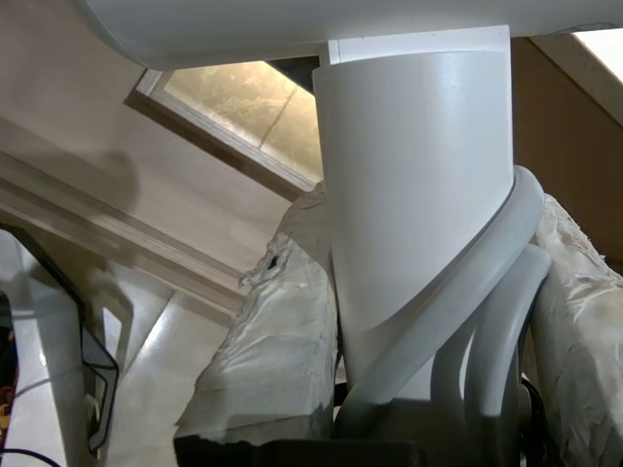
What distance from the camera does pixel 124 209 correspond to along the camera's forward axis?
2.501 ft

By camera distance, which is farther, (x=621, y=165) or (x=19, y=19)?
(x=19, y=19)

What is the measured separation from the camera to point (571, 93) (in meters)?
0.40

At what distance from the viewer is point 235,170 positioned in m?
0.79

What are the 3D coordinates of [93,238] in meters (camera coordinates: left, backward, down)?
(0.247, -0.625, 0.006)

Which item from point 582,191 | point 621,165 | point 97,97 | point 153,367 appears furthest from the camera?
point 153,367

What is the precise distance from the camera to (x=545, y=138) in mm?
510

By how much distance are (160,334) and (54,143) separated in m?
0.44

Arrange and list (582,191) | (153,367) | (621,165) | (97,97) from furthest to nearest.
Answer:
(153,367) > (97,97) > (582,191) > (621,165)

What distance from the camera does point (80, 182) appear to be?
0.74 metres

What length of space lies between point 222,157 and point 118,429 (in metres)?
0.60

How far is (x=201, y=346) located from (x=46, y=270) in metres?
0.36

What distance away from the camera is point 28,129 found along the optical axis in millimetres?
722

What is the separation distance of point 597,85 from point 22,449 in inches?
34.83

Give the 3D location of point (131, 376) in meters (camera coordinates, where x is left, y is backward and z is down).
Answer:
(0.338, -1.028, 0.275)

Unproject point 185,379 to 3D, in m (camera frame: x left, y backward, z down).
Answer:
(0.244, -1.053, 0.290)

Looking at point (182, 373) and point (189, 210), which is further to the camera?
point (182, 373)

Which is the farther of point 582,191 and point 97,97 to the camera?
point 97,97

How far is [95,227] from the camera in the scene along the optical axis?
2.126 feet

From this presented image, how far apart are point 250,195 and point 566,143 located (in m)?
0.48

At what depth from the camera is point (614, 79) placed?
334 mm

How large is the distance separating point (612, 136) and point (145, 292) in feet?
2.79

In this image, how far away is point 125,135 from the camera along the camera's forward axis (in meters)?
0.75
